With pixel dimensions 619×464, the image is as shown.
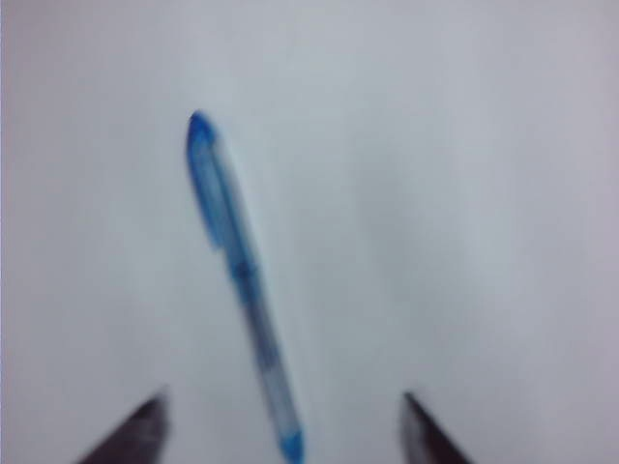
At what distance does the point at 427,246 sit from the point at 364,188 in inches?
1.40

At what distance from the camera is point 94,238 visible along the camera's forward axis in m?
0.192

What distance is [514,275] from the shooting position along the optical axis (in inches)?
7.18

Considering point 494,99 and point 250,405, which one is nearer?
point 494,99

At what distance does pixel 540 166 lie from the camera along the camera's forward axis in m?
0.176

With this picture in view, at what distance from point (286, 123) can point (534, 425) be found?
0.546ft

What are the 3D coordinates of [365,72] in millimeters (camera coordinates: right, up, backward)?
(20, 63, -176)

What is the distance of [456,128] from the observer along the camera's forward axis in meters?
0.176

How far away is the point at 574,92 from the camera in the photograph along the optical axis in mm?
172

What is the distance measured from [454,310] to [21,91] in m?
0.205

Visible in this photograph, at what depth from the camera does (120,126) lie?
186 millimetres

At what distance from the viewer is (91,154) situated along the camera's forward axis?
0.617 ft

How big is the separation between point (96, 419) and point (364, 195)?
159 millimetres

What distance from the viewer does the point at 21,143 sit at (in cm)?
19.0

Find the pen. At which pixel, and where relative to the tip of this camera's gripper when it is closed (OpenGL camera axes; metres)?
(240, 275), offset (-0.022, 0.018, -0.089)

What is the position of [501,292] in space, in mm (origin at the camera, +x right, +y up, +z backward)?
(77, -26, -184)

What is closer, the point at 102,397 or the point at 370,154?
the point at 370,154
